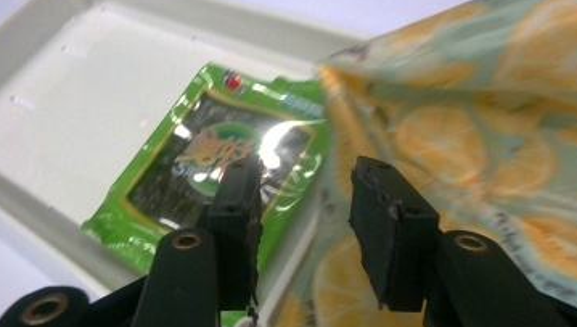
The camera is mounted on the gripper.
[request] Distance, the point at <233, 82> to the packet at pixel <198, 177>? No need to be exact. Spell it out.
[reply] Eight centimetres
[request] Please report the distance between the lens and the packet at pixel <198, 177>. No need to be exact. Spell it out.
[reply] Twenty-two centimetres
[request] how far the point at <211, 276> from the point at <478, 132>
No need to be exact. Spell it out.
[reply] Seventeen centimetres
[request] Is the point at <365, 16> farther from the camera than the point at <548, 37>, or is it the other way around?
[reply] The point at <365, 16>
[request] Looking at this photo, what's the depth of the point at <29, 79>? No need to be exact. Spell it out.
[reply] Thirty centimetres
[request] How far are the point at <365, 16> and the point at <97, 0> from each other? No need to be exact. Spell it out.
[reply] Twenty-six centimetres
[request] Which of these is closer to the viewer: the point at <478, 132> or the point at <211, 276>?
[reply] The point at <211, 276>
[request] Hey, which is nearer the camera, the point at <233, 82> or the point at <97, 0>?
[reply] The point at <233, 82>
